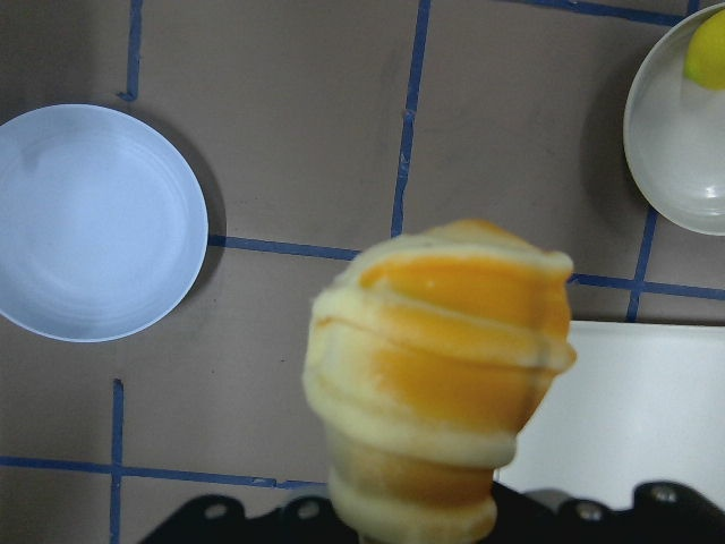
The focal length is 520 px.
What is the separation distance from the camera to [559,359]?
110 mm

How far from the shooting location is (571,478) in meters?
0.537

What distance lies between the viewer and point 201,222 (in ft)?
1.530

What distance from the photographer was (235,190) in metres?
0.475

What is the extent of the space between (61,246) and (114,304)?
7.0 centimetres

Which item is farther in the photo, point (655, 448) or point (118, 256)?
point (655, 448)

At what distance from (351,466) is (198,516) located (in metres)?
0.031

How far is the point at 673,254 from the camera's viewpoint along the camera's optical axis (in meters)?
0.502

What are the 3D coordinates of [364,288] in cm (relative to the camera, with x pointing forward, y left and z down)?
(10.9, 0.1, 0.4)

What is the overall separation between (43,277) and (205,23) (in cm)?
27.1

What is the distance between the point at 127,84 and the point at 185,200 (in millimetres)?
110

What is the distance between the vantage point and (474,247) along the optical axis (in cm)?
11.0

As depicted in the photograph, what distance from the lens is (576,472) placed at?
53.6 cm

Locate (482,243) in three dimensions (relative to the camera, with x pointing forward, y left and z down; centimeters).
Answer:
(11.2, -2.4, -0.5)

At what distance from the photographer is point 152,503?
52.7 centimetres

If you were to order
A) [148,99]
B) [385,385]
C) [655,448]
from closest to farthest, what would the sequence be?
[385,385] → [148,99] → [655,448]

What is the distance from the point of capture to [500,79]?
1.529 ft

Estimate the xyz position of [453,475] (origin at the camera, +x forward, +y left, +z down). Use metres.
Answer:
(0.101, -0.016, 0.040)

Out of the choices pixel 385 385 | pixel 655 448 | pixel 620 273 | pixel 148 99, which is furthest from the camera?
pixel 655 448

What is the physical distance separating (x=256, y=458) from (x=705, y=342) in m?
0.460

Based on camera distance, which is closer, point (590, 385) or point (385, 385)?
point (385, 385)

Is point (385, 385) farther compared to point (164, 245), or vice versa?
point (164, 245)

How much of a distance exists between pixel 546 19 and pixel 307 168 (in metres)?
0.247
